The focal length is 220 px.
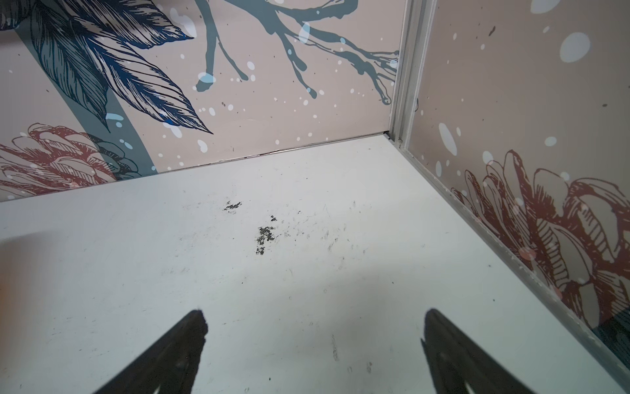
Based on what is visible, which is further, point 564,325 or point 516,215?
point 516,215

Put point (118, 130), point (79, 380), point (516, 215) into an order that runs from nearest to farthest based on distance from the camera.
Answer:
point (79, 380), point (516, 215), point (118, 130)

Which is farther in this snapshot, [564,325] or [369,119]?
[369,119]

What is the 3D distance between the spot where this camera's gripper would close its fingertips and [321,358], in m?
0.148

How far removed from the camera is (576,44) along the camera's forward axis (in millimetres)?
205

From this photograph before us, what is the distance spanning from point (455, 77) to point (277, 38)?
315 mm

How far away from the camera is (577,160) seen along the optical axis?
22.3cm

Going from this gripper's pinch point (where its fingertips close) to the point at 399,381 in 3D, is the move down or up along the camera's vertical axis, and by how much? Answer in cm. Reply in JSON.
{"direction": "down", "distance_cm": 10.2}

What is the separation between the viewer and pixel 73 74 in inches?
15.01

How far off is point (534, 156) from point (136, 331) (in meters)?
0.487

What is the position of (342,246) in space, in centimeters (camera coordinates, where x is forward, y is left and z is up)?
(29.7, -3.8, -6.6)

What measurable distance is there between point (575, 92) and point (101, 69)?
0.658 meters

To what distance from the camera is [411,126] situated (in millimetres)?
512

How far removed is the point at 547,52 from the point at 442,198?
19.1 centimetres

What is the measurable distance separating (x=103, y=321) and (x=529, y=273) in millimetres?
530

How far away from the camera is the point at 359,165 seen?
429mm

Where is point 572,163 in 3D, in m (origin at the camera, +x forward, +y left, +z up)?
(0.228, -0.266, 0.029)

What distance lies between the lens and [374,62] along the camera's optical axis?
0.461m

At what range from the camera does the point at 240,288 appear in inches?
10.39

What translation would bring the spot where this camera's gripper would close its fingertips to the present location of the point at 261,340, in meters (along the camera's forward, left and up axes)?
(0.128, 0.052, -0.088)

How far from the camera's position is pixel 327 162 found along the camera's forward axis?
0.445m

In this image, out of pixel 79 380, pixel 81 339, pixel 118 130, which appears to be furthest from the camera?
pixel 118 130

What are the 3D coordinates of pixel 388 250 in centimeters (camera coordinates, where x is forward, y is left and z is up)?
(28.7, -9.7, -6.9)

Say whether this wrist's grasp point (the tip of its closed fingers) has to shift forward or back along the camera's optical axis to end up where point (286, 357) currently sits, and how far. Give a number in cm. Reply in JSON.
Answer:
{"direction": "forward", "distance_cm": 11.5}

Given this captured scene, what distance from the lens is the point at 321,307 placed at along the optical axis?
24.2 centimetres

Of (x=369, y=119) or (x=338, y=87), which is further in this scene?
(x=369, y=119)

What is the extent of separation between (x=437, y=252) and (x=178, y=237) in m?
0.362
